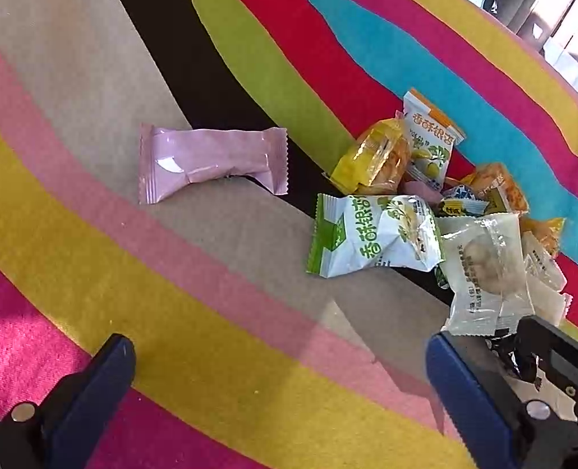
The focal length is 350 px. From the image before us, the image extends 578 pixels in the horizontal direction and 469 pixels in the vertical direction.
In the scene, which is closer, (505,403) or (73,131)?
(505,403)

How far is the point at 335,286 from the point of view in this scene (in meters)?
0.172

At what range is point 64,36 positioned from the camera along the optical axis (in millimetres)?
116

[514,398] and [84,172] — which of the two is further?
[84,172]

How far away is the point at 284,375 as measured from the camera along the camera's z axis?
5.15 inches

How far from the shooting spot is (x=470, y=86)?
0.901ft

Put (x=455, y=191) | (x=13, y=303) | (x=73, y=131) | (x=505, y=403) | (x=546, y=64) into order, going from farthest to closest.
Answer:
1. (x=546, y=64)
2. (x=455, y=191)
3. (x=73, y=131)
4. (x=13, y=303)
5. (x=505, y=403)

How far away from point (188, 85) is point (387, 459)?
0.208 metres

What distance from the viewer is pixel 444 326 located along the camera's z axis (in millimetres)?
178

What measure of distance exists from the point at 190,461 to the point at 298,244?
0.115 metres

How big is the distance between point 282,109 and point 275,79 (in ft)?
0.067

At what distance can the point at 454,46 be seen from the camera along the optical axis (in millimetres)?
272

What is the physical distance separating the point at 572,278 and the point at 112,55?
42.3cm

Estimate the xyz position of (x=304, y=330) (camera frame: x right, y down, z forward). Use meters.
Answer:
(0.007, 0.041, 0.148)

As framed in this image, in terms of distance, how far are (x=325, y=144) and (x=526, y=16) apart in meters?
0.636

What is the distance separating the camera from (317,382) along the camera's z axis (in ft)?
0.439

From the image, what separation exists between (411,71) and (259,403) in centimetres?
28.2

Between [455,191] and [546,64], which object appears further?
[546,64]

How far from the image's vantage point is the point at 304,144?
0.226 metres

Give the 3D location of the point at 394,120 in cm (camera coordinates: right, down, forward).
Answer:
(7.0, -7.6, 22.1)

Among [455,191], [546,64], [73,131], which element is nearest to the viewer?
[73,131]

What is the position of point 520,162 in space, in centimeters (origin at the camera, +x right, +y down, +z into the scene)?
(22.1, -6.9, 28.0)

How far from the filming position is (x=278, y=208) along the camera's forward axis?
0.192m
